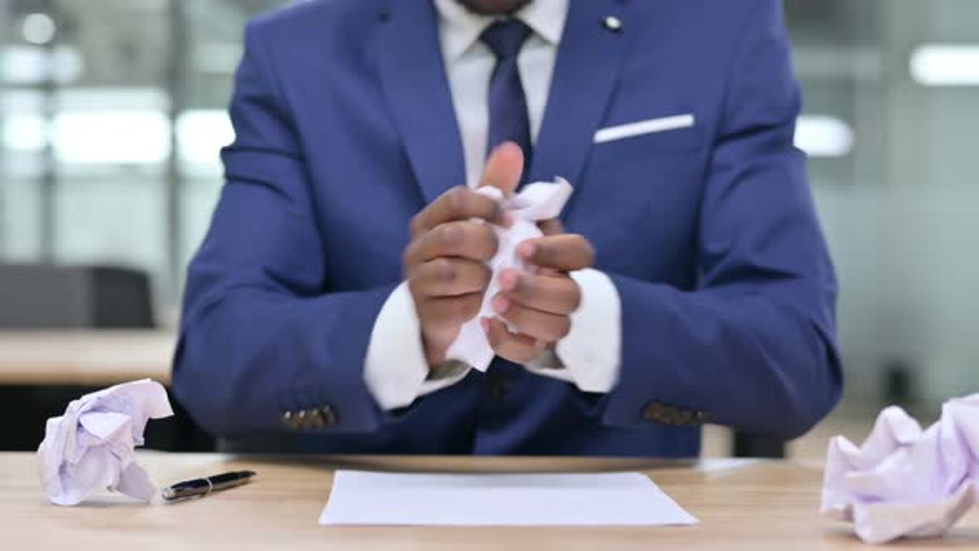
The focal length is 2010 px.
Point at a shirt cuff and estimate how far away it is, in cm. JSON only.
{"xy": [402, 355], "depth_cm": 175.6}
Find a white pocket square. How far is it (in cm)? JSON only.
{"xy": [644, 126], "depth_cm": 204.2}
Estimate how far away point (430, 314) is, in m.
1.69
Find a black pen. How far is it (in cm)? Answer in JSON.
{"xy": [204, 485], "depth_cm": 155.8}
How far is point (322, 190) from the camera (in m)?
2.06
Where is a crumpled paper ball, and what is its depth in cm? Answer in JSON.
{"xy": [508, 258], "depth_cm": 160.9}
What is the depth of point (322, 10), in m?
2.18
